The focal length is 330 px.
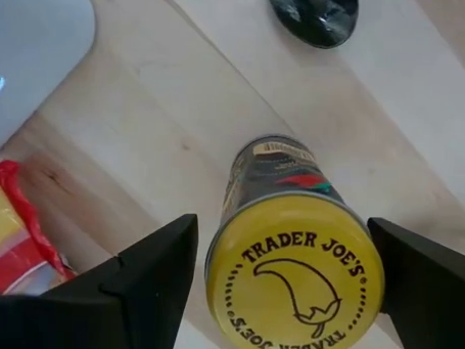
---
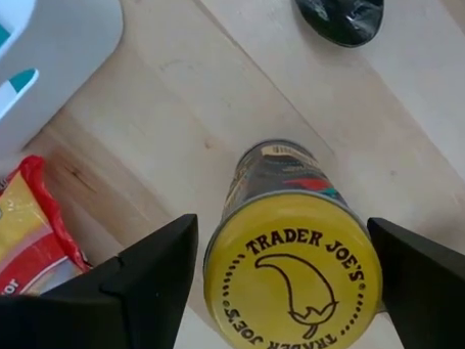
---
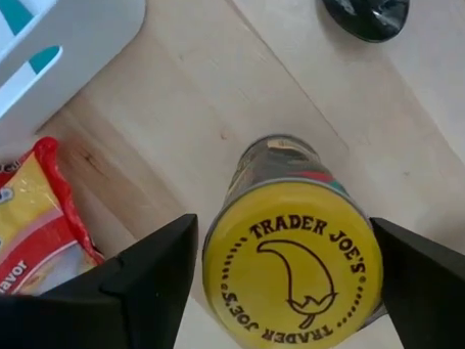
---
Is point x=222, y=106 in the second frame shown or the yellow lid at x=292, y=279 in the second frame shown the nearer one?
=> the yellow lid at x=292, y=279 in the second frame shown
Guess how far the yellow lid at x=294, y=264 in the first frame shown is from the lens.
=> around 82 millimeters
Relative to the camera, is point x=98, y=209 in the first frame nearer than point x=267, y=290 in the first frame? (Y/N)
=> N
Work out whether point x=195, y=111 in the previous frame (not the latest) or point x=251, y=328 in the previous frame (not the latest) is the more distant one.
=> point x=195, y=111 in the previous frame (not the latest)
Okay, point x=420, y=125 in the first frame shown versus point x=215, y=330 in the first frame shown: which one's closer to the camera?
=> point x=420, y=125 in the first frame shown
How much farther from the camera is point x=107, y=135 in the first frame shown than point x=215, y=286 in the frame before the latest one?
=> 104 millimeters
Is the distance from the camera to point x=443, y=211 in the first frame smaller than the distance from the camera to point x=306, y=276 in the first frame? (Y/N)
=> N
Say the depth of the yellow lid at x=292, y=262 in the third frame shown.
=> around 82 millimeters
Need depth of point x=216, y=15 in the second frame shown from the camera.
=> around 170 millimeters
